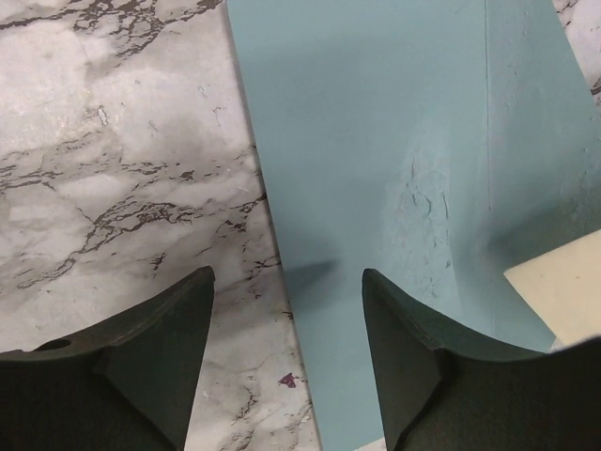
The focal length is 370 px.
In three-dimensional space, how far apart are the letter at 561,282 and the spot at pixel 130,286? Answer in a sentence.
The straight-line distance between the letter at 561,282 and the spot at pixel 130,286 is 181 mm.
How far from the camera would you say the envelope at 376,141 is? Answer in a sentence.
The envelope at 376,141 lies at roughly 160 mm from the camera.
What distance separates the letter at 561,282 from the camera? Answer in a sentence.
The scene depth at the letter at 561,282 is 158 mm.
